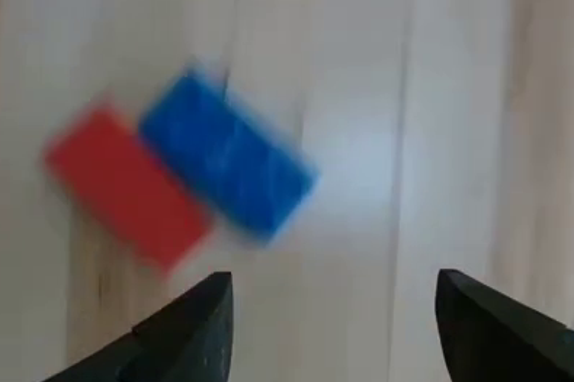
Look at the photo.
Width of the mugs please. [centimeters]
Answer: Not in frame
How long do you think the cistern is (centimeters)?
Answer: Not in this picture
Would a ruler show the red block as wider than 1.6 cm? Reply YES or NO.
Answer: YES
